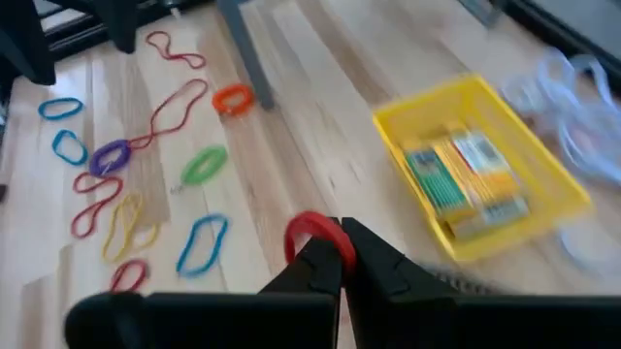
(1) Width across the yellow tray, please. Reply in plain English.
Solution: I'd put it at 110 millimetres.
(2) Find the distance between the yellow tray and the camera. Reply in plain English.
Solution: Depth: 321 millimetres.
